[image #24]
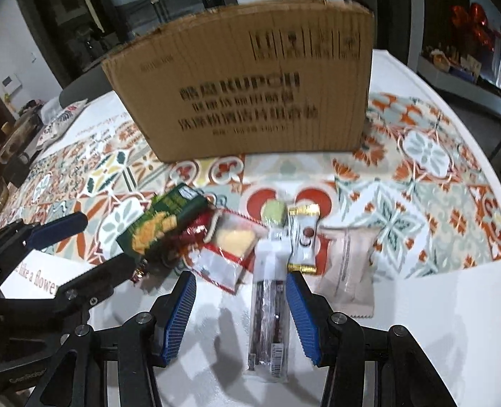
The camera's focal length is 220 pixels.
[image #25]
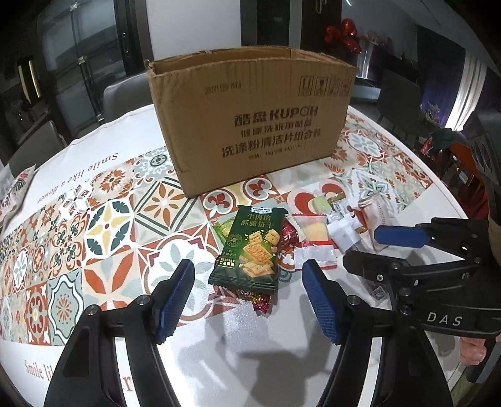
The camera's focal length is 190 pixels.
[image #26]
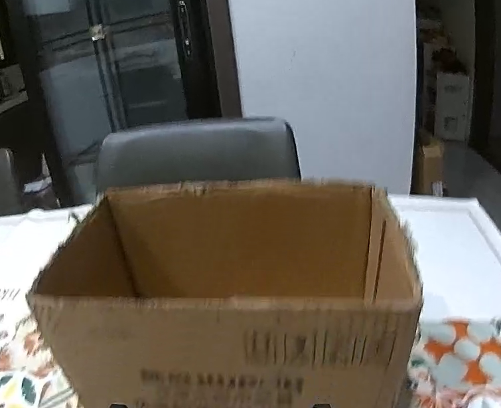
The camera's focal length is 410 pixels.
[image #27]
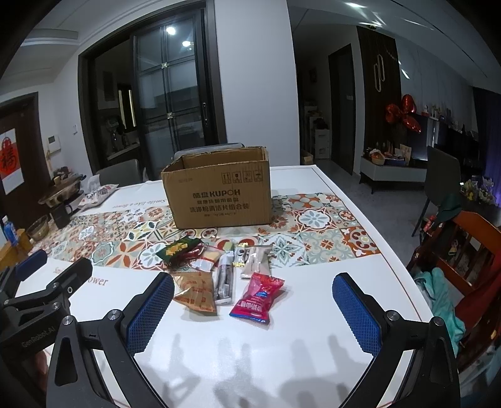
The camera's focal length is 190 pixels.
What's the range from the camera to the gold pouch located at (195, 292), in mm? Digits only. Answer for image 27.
249
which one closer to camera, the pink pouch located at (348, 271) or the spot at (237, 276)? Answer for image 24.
pink pouch located at (348, 271)
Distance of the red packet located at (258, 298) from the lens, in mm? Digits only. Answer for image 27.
249
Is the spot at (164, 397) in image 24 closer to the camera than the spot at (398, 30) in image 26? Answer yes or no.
yes
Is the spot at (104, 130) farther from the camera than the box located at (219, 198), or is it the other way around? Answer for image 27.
spot at (104, 130)
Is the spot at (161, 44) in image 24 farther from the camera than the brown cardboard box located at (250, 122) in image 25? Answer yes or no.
no
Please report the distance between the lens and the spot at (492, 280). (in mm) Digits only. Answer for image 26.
438
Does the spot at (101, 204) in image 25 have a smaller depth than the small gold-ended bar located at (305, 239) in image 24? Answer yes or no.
no
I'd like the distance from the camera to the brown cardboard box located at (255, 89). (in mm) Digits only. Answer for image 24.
166
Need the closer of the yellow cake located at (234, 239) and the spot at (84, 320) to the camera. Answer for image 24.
spot at (84, 320)
